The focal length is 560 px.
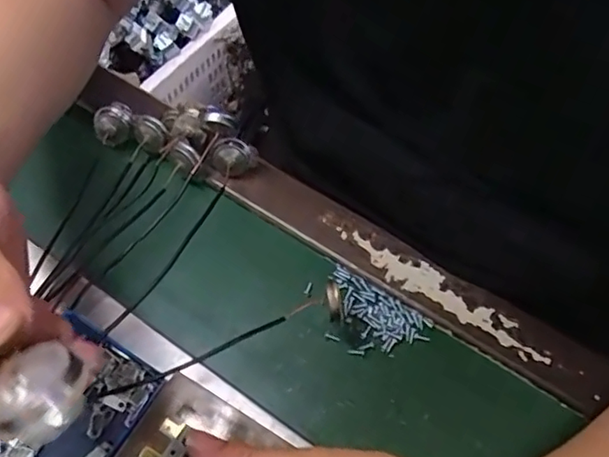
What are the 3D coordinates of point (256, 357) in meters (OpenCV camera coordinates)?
(-0.028, 0.076, 0.328)

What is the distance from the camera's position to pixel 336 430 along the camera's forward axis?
1.017 feet

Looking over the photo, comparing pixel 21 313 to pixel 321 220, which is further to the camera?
pixel 321 220

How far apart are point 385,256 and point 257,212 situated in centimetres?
9.1

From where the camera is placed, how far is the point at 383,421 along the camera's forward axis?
0.31 metres

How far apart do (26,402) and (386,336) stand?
23.5cm

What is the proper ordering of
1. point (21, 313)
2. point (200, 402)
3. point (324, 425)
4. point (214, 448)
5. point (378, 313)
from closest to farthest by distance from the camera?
point (21, 313)
point (214, 448)
point (200, 402)
point (324, 425)
point (378, 313)

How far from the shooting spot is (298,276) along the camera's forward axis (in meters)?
0.36

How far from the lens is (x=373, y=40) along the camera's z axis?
1.118 ft

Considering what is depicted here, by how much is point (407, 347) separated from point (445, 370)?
25 millimetres

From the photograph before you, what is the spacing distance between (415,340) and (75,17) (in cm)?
29.4

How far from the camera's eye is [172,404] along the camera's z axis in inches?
10.64

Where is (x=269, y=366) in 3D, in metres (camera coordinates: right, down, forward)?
(-0.020, 0.081, 0.326)

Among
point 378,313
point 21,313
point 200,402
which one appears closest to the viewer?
point 21,313

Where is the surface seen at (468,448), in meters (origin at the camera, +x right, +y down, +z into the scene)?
(0.092, 0.123, 0.310)

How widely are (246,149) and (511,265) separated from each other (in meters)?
0.18

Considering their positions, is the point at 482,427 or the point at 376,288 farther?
the point at 376,288

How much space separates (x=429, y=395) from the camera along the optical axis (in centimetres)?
32.3

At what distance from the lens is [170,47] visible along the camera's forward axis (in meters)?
1.05

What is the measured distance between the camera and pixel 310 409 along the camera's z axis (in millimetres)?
314

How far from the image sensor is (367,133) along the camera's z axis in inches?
14.01

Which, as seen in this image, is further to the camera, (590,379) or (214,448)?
(590,379)

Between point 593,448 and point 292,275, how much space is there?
0.19 meters
